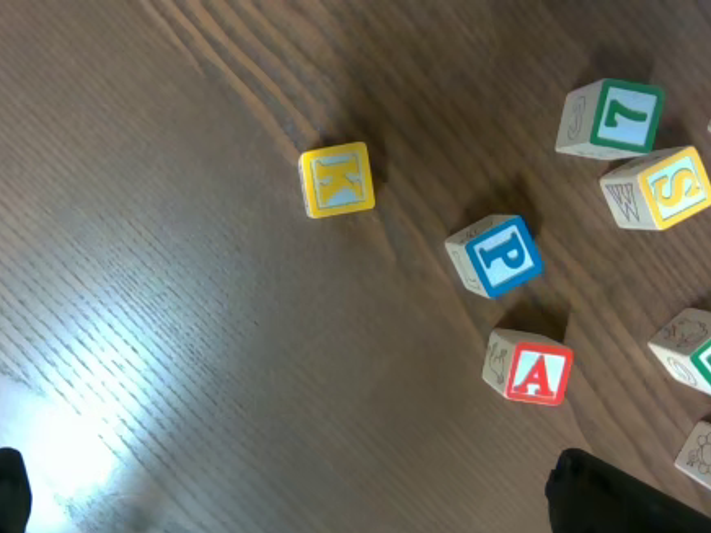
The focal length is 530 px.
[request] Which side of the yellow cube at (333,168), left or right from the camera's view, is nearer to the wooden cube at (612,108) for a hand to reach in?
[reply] Right.
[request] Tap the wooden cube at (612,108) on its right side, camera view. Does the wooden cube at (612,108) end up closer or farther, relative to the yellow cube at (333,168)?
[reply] Closer.
